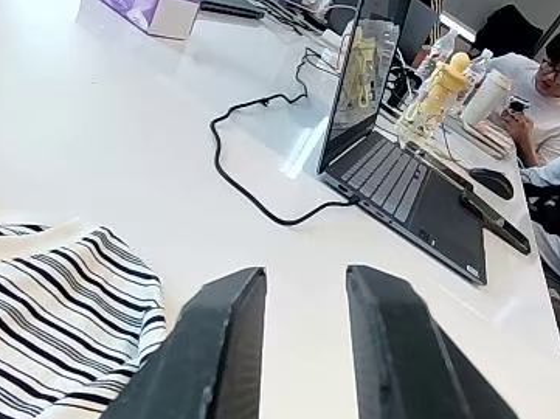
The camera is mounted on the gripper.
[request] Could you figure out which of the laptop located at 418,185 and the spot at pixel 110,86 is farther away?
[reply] the laptop located at 418,185
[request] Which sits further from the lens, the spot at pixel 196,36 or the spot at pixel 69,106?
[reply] the spot at pixel 196,36
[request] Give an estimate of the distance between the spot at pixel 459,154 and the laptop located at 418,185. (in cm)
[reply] 41.2 cm
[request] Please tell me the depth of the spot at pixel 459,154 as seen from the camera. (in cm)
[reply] 106.6 cm
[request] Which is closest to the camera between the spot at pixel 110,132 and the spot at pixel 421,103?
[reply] the spot at pixel 110,132
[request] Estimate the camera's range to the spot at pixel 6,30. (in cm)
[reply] 49.4 cm
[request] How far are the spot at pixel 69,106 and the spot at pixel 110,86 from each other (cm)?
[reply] 7.8 cm
